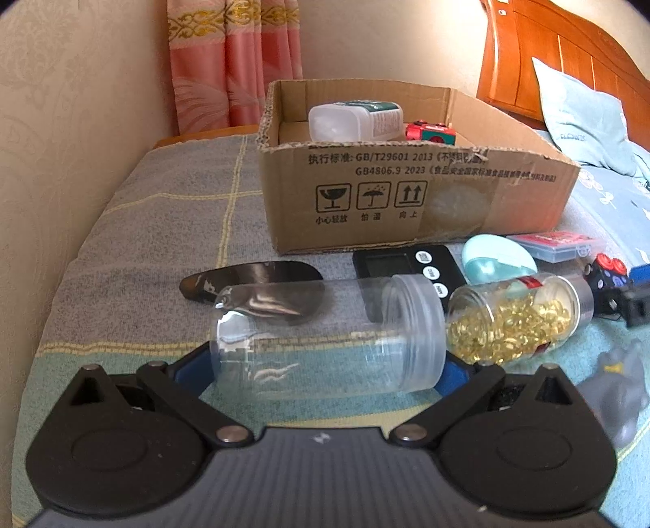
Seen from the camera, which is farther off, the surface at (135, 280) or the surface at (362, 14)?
surface at (362, 14)

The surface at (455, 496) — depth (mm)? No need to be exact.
39

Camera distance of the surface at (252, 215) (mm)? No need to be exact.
234

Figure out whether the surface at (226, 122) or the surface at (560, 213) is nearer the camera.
surface at (560, 213)

